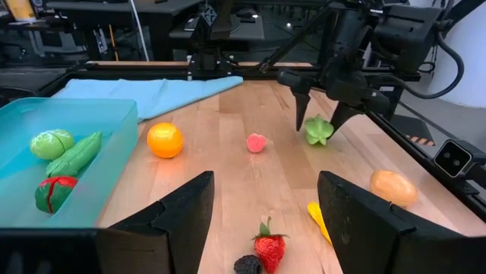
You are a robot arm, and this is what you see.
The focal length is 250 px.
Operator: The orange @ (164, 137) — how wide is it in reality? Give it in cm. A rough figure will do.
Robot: 5 centimeters
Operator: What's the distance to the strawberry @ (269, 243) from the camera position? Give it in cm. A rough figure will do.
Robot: 24 centimeters
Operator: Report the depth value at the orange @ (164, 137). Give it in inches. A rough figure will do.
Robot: 15 inches
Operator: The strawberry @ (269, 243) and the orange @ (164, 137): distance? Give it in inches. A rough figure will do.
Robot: 9 inches
